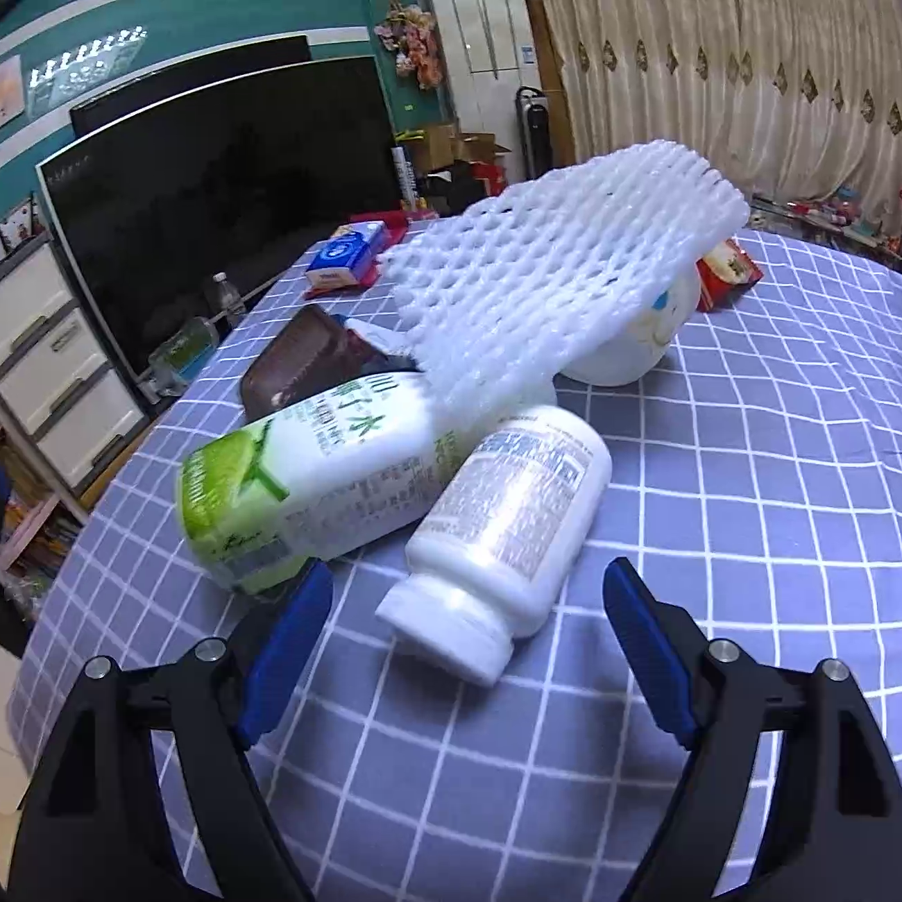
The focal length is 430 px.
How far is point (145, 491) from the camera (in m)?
0.213
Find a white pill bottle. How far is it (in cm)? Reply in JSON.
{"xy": [506, 535], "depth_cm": 11.1}
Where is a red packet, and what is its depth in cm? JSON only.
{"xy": [728, 271], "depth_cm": 23.4}
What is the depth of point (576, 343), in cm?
13.1
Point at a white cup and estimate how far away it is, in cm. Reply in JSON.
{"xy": [631, 341], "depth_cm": 16.5}
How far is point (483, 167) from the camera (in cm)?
179.8
